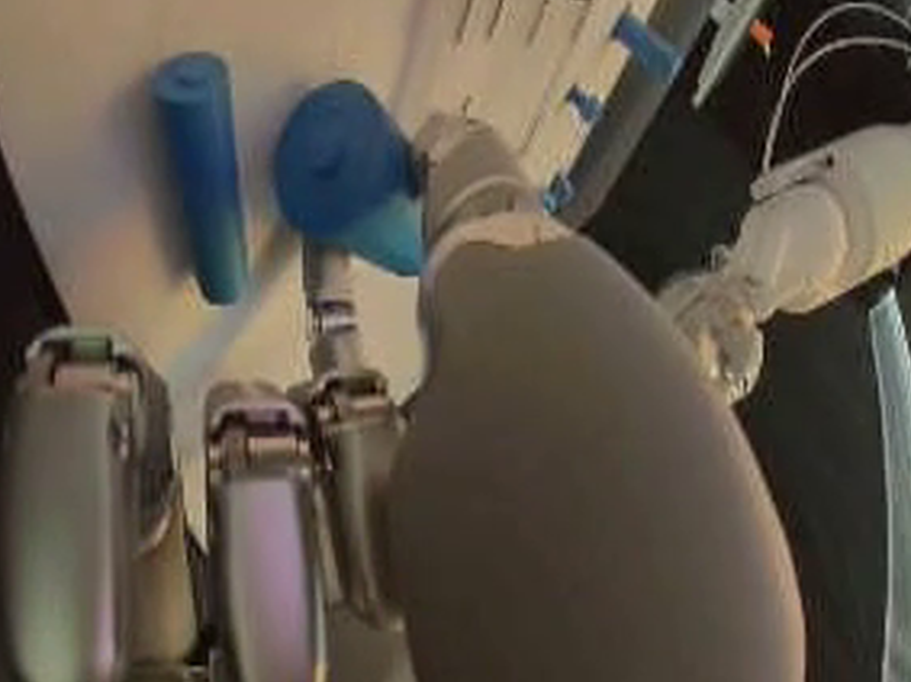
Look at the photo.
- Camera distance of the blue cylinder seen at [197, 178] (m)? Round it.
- Approximately 0.08 m.
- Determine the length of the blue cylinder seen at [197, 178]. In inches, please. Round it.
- Approximately 2 in.
